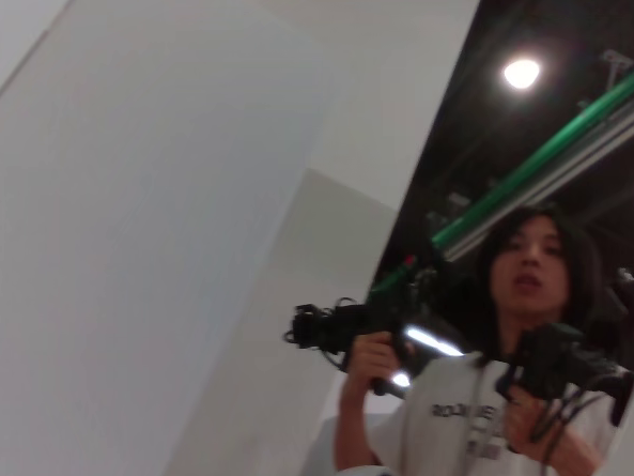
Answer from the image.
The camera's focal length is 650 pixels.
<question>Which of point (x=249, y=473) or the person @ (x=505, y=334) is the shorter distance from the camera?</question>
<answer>Looks like the person @ (x=505, y=334).</answer>
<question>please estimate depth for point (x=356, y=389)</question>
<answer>Close to 1.016 m.</answer>
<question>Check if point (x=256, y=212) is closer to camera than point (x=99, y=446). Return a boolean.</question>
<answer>false</answer>
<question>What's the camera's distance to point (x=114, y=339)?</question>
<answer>0.715 m from the camera.</answer>
